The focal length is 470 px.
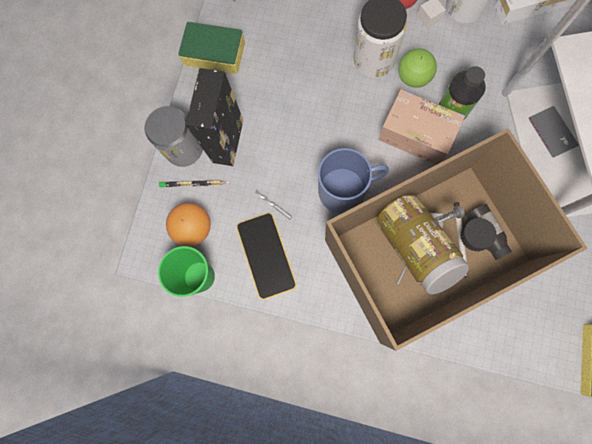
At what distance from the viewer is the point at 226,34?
0.876 meters

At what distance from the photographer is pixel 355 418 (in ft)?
4.398

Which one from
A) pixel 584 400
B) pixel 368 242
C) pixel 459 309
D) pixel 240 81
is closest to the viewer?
pixel 459 309

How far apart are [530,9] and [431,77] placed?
240mm

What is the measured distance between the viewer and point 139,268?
2.748 ft

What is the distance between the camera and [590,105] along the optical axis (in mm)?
672

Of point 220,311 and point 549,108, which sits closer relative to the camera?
point 549,108

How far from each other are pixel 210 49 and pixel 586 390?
87.0 cm

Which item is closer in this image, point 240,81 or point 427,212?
point 427,212

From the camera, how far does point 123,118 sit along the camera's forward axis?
61.42 inches

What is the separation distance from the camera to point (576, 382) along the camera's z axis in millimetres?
765

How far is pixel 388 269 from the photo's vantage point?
81.3 cm

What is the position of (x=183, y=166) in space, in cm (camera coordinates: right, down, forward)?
(-20.9, -10.3, 86.3)

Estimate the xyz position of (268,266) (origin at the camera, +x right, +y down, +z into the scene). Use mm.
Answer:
(-47, 79, 819)

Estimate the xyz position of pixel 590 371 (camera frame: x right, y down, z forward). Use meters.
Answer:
(0.468, 0.237, 0.740)

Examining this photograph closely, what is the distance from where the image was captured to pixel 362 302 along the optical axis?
2.378 ft

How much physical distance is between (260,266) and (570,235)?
0.482m

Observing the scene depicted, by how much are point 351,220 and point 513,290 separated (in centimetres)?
31.7

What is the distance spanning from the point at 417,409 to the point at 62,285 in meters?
1.140

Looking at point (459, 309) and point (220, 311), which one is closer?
point (459, 309)

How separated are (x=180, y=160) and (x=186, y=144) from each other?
0.049 metres

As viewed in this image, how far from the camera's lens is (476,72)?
0.746m

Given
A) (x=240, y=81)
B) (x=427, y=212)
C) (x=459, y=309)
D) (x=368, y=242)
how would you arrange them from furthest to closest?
(x=240, y=81) → (x=368, y=242) → (x=427, y=212) → (x=459, y=309)
